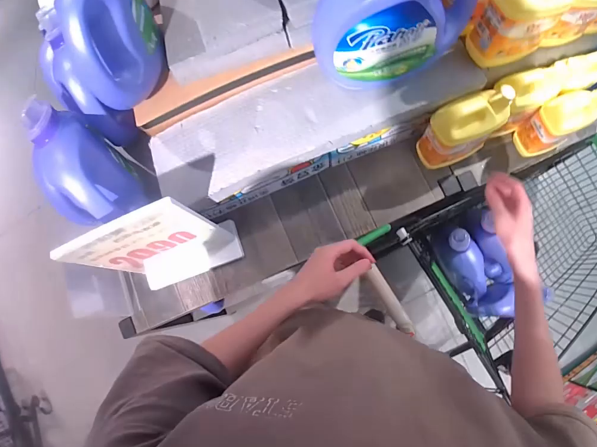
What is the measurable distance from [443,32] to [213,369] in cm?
55.4

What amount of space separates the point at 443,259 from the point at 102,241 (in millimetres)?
838

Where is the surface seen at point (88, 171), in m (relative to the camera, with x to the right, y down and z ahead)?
(-0.300, -0.069, 0.455)

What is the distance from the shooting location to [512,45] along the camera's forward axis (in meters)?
0.46

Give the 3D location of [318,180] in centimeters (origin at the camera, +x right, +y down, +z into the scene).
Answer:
(4.1, -8.8, 74.5)

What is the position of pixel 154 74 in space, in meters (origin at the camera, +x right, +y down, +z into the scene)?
(-0.232, -0.223, 0.506)

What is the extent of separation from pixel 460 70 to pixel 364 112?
18.8cm

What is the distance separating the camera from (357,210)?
0.72m

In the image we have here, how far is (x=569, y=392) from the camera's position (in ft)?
3.55

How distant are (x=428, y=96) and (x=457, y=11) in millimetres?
150

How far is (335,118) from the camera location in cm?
53.8

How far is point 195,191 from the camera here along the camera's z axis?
54.9 centimetres

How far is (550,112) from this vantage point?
52.7 cm

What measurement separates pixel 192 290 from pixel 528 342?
61.0 centimetres

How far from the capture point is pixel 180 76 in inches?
20.72

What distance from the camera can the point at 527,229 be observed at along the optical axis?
43.2 cm

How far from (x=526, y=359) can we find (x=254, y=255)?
515 millimetres

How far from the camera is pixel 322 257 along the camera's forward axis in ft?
1.75
